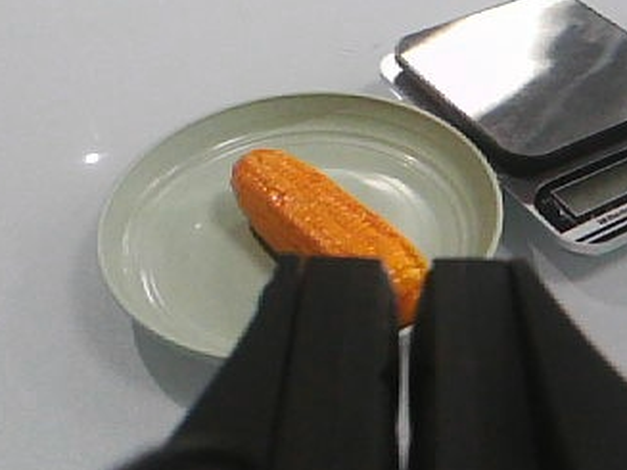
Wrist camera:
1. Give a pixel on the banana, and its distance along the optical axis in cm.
I can't find the banana in this picture.
2. If you stretched a string from the spot at pixel (263, 252) straight to the plate near (165, 246), how long would it be?
Straight line: 5.0 cm.
3. Locate the corn and estimate the distance from the camera (cm).
(311, 215), 44.4 cm
